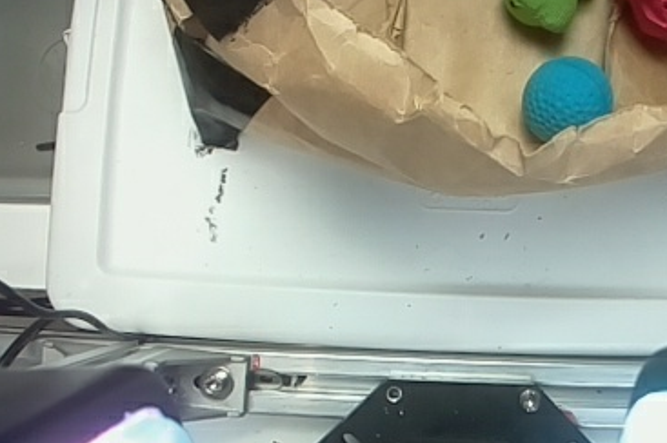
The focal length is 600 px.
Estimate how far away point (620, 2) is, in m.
0.288
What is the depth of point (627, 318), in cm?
28.1
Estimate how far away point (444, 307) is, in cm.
28.6
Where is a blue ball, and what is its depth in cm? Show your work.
Pixel: (566, 93)
Endpoints: (524, 110), (606, 76)
Size in the image = sqrt((606 - 524)**2 + (110 - 76)**2) = 89 px
True size ~ 3.8 cm
Distance from the camera = focal length * true size / size in the image = 600 * 3.8 / 89 = 25.6 cm
